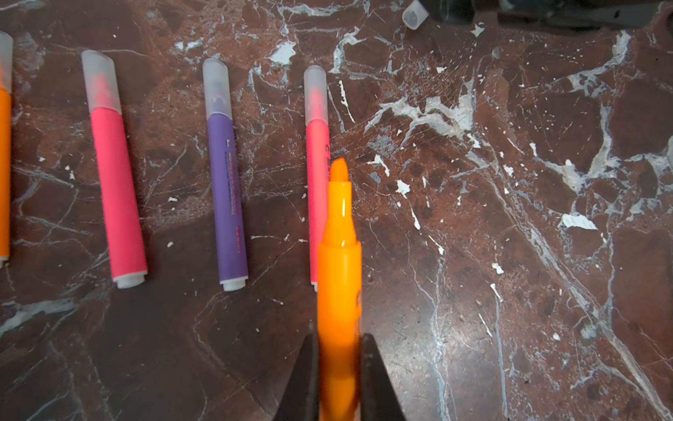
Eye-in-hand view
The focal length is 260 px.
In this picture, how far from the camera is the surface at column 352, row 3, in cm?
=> 19.9
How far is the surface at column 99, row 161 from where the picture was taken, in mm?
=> 151
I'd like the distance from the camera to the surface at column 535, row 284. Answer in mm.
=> 179
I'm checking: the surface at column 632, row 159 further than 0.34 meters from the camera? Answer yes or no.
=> No
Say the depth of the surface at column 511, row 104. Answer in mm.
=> 199
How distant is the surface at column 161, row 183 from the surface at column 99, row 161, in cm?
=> 3.1
